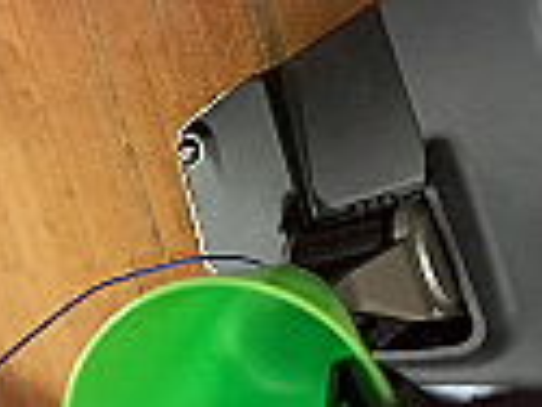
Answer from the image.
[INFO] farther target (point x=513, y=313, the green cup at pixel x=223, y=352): point x=513, y=313
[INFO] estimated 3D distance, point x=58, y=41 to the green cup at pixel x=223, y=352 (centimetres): 147
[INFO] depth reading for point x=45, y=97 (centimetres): 147
